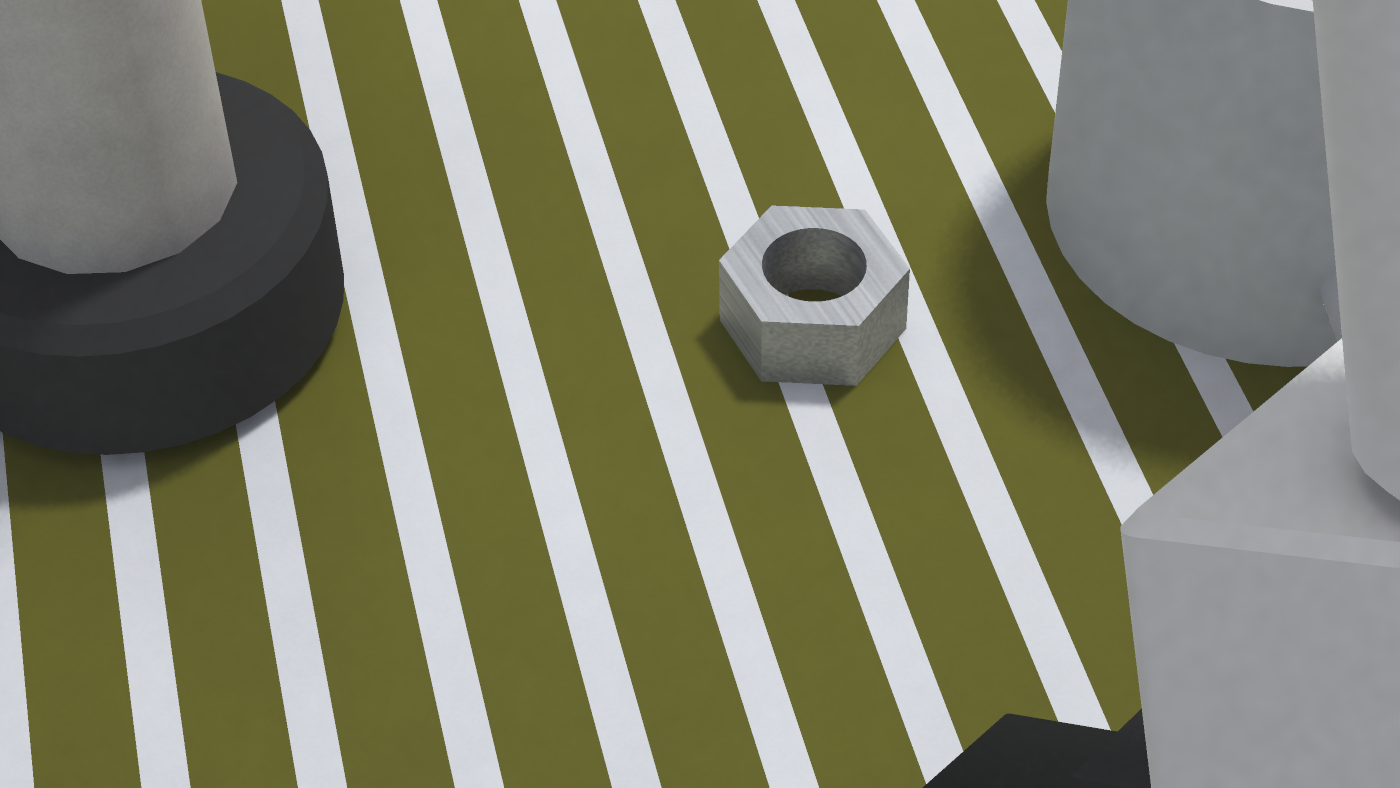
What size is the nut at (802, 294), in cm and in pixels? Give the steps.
Physical size ~ 3.6 cm
Edge pixels: (719, 291), (907, 299)
Size in pixels = sqrt((907 - 719)**2 + (299 - 291)**2) = 188 px
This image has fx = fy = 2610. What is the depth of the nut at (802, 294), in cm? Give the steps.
Distance = focal length * physical size / size in pixels = 2610 * 3.6 / 188 = 50.0 cm
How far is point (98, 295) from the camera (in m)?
0.477
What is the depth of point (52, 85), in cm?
44.7
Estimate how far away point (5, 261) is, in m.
0.483
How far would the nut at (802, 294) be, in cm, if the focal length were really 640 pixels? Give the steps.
Distance = focal length * physical size / size in pixels = 640 * 3.6 / 188 = 12.3 cm
